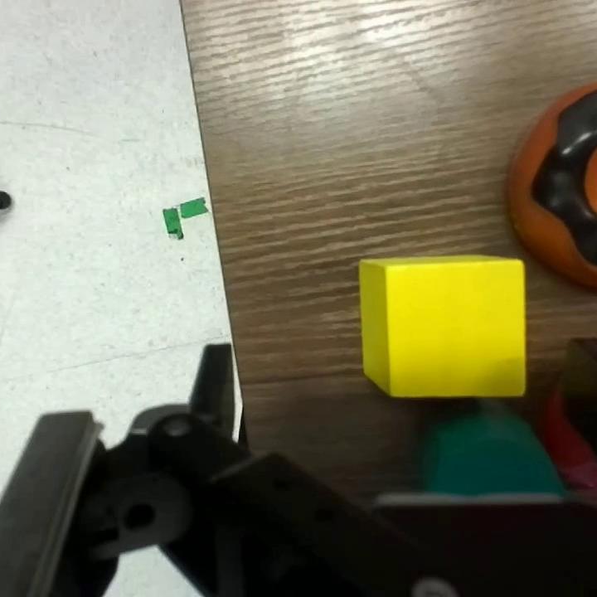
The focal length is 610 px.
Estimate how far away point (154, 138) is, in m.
0.93
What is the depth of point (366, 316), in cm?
20.0
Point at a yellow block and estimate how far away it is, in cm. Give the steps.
Location: (441, 301)
Endpoints: (362, 329), (524, 325)
Apparent size = sqrt((524 - 362)^2 + (329 - 325)^2) = 162 px
Real size ≈ 5.0 cm
Depth = focal length * real size / apparent size = 610 * 5.0 / 162 = 18.8 cm
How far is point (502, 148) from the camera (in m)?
0.19
